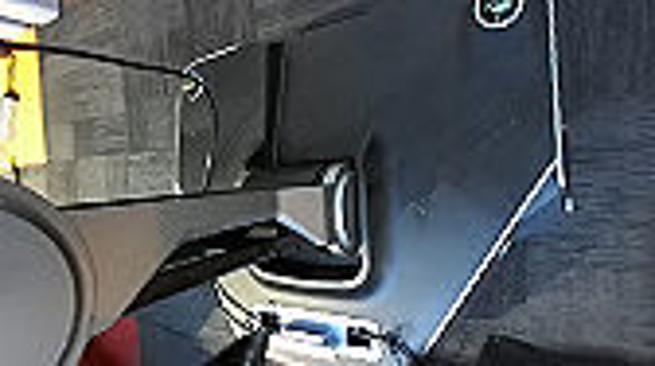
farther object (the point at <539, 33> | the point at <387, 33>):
The point at <387, 33>
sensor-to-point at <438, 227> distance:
44.0 cm
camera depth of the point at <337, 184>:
42.9 cm
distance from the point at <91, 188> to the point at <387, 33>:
133.4 cm
